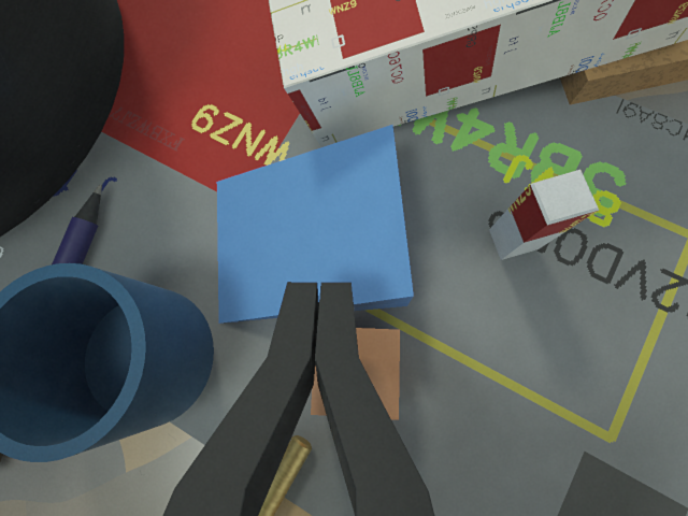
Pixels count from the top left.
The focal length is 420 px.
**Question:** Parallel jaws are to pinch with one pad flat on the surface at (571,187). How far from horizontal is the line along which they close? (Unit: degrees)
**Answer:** 90

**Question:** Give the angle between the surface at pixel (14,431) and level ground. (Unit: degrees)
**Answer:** 90

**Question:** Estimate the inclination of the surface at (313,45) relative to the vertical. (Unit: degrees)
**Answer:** 81

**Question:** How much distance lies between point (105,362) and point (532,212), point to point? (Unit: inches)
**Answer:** 7.0

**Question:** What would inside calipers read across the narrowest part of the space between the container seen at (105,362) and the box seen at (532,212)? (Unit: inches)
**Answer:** 5.0

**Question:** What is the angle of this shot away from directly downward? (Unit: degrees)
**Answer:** 14

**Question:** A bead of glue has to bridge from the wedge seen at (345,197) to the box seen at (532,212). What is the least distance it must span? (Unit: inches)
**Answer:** 1.5

